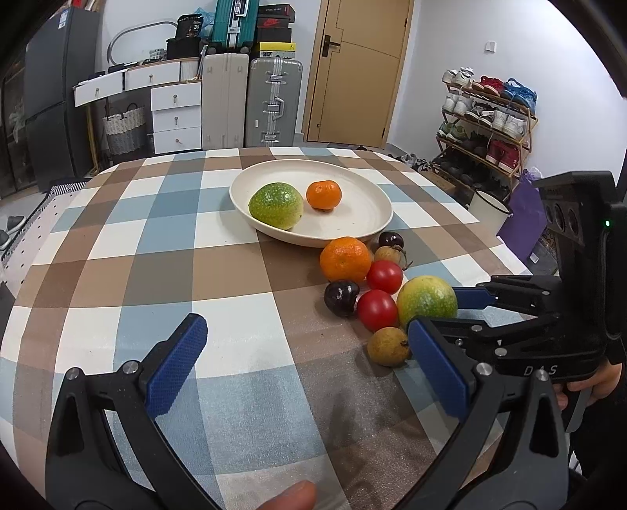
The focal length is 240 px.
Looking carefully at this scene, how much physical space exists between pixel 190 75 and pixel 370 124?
1.992m

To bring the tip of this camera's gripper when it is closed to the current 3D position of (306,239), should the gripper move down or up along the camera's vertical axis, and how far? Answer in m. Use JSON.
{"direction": "up", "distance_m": 0.043}

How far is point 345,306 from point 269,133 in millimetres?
1828

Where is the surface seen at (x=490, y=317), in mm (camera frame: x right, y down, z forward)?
(224, 86, 224)

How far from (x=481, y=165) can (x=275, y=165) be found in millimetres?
1879

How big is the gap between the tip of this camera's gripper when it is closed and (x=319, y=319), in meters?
0.083

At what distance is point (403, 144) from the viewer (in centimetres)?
246.6

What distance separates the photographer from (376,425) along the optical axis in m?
0.135

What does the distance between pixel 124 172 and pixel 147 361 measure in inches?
19.87

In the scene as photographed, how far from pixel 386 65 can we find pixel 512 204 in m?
1.973

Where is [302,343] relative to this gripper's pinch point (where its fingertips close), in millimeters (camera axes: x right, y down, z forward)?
(-3, 44, 56)

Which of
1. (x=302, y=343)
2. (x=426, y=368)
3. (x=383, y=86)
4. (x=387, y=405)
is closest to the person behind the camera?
(x=426, y=368)

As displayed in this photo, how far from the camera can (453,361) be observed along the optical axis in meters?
0.068

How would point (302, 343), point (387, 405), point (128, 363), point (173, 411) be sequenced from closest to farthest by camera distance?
1. point (128, 363)
2. point (173, 411)
3. point (387, 405)
4. point (302, 343)

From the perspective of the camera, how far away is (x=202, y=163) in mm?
437

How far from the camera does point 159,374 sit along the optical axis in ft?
0.204

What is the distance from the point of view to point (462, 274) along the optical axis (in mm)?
280

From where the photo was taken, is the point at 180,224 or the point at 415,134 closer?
the point at 180,224

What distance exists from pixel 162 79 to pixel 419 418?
6.719 feet

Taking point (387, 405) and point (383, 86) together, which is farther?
point (383, 86)

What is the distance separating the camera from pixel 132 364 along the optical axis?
61 mm

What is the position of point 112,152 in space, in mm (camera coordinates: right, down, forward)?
(-1620, -789, 1403)

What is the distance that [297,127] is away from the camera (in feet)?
7.625

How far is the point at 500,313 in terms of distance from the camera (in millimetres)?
230

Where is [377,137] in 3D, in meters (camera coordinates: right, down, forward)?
(0.847, -1.319, 2.611)

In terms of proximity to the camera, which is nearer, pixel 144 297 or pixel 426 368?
pixel 426 368

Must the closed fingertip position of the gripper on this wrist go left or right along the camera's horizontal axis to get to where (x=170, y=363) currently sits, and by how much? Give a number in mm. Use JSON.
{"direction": "left", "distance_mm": 49}
